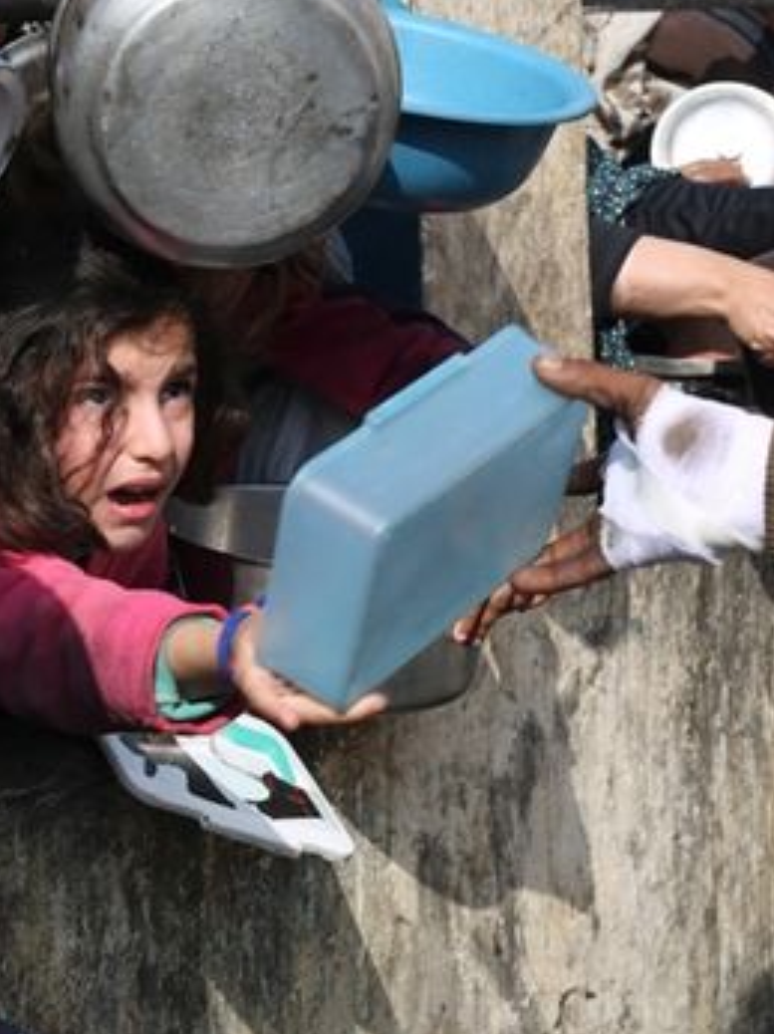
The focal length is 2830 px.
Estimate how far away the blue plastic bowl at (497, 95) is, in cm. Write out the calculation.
Opposite edges: (400, 105), (594, 105)
Real size: about 22.8 cm
Size in pixels = 594 - 400 = 194 px
Distance = focal length * real size / size in pixels = 2830 * 22.8 / 194 = 332.6 cm
